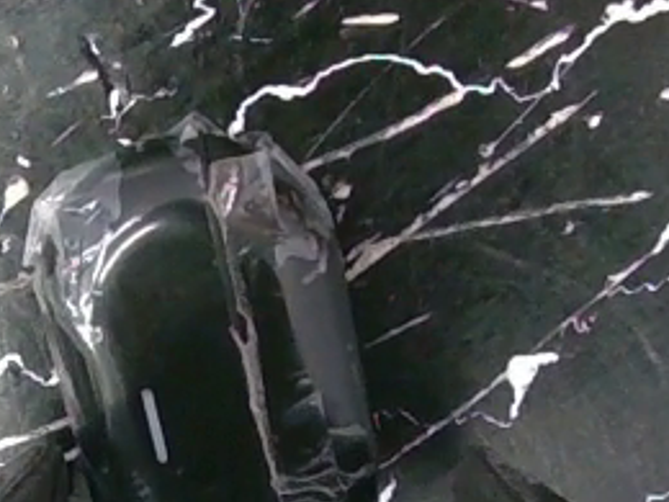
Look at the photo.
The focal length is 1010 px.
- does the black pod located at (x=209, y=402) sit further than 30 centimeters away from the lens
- No.
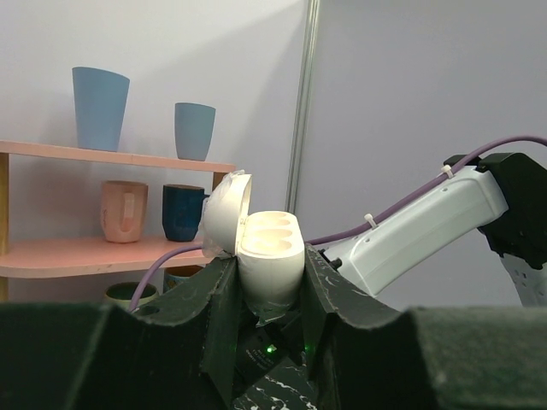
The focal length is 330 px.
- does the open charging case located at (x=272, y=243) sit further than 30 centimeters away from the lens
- No.
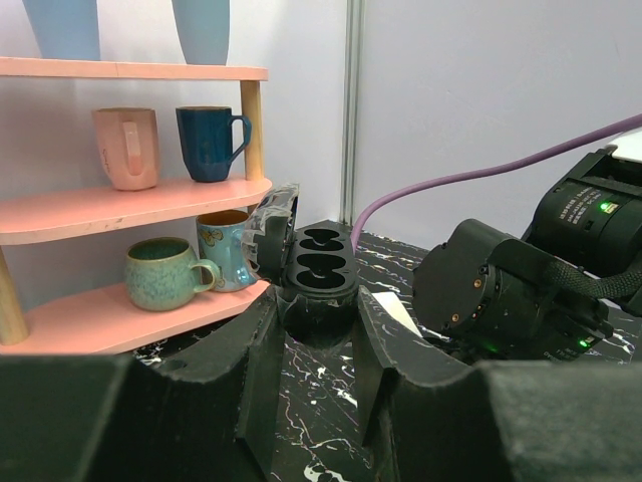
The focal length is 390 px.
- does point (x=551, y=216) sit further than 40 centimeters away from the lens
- No.
